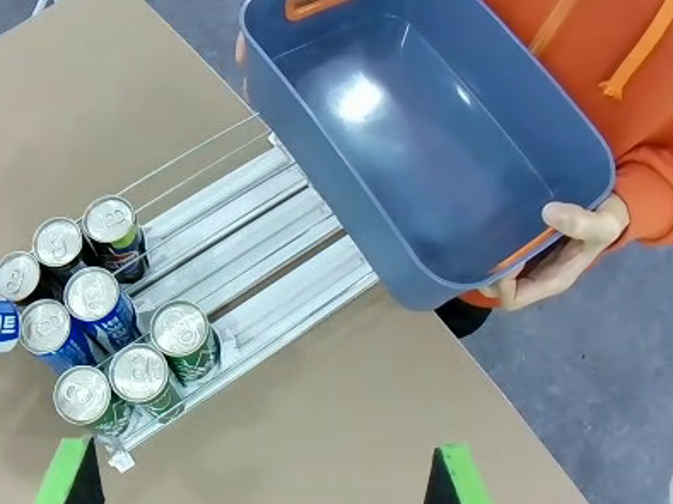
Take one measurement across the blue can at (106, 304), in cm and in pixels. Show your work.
Actual size ≈ 4.8 cm
Edges: (81, 324), (124, 292)
Size in the image = √((124 − 81)² + (324 − 292)²) = 54 px
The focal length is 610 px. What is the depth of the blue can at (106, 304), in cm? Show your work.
Distance from the camera = focal length × actual size ÷ size in the image = 610 × 4.8 ÷ 54 = 54.2 cm
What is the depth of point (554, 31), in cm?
45.4
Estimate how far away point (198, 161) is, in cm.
75.3
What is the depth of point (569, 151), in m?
0.46
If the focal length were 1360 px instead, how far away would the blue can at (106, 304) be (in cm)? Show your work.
Distance from the camera = focal length × actual size ÷ size in the image = 1360 × 4.8 ÷ 54 = 120.9 cm
